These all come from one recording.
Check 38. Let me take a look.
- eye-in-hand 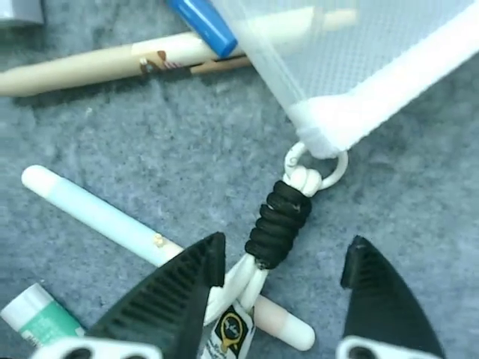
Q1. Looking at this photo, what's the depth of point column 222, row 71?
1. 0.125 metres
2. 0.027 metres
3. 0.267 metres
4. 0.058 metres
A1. 1

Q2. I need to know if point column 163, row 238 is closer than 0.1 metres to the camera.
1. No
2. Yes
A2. 1

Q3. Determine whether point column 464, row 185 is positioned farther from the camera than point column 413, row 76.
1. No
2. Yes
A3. 2

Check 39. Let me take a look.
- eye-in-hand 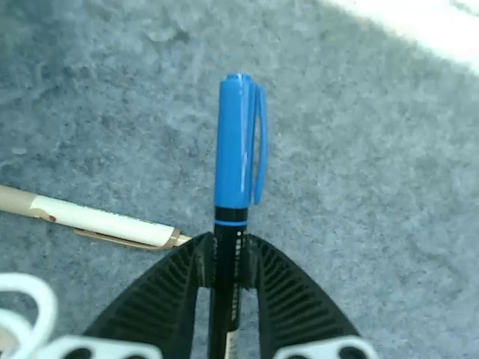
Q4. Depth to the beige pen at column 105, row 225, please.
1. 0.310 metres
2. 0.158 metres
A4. 2

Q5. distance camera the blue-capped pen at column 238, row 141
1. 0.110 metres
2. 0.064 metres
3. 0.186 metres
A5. 1

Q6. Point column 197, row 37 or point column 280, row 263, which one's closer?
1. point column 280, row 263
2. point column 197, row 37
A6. 1

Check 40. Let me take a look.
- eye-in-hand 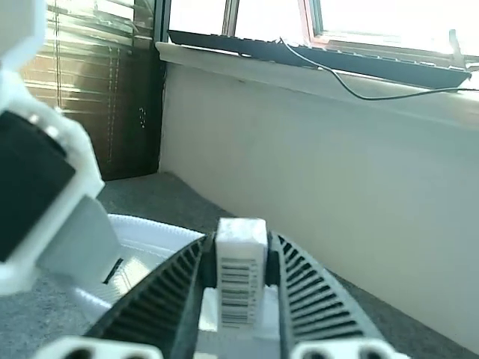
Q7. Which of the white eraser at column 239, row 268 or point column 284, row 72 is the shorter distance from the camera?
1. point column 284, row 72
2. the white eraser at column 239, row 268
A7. 2

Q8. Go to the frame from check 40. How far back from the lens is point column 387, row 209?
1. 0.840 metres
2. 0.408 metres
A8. 2

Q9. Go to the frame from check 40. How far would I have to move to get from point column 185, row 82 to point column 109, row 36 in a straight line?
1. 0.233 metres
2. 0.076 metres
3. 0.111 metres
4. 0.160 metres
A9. 4

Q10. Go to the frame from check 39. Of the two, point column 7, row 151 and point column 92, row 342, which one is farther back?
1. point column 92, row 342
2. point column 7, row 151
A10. 2

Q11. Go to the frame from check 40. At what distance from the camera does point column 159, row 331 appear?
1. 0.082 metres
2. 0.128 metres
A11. 1

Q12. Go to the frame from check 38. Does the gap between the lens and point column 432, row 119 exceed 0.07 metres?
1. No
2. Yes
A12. 2

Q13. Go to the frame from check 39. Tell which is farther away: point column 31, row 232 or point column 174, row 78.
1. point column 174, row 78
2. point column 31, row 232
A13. 2

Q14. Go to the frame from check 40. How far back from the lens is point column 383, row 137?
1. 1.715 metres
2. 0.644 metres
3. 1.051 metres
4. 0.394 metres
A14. 4

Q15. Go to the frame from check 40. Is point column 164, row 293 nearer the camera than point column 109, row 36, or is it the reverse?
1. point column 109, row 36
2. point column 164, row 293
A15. 2

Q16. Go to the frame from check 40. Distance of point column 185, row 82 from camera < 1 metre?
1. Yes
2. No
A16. 1

